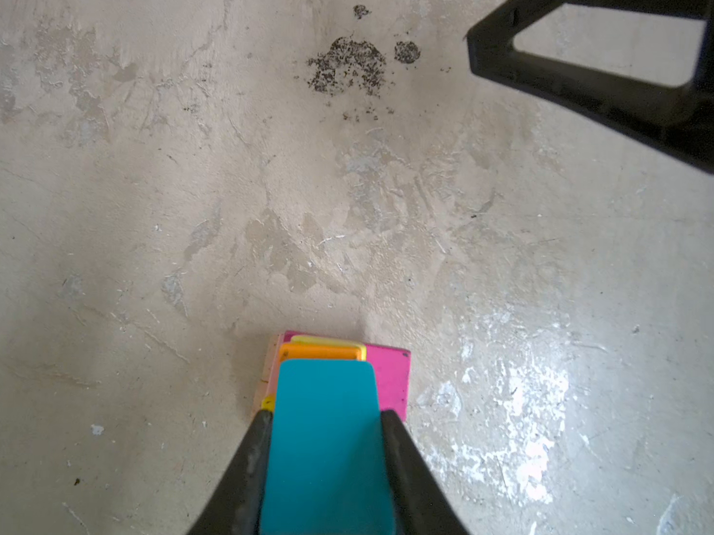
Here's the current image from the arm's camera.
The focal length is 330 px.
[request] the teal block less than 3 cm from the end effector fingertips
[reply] yes
